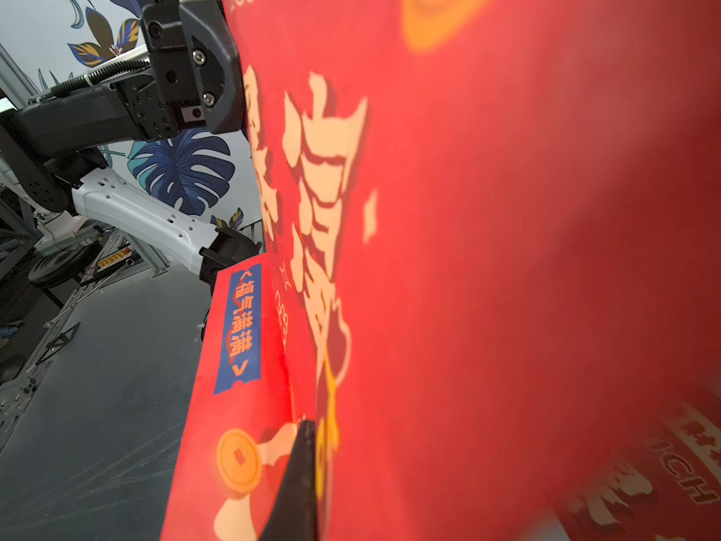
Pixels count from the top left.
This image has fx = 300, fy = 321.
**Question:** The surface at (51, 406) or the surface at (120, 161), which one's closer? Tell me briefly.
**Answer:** The surface at (51, 406) is closer to the camera.

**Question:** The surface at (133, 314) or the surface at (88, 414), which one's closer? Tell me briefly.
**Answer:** The surface at (88, 414) is closer to the camera.

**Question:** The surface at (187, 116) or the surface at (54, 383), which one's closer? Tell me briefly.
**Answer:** The surface at (187, 116) is closer to the camera.

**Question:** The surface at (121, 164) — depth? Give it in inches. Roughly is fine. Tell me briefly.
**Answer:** Its depth is about 23 inches.

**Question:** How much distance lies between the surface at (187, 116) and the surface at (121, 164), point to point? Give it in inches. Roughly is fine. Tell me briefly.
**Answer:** 19 inches

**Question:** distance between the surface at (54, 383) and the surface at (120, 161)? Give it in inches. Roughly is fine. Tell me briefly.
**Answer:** Looks like 17 inches.

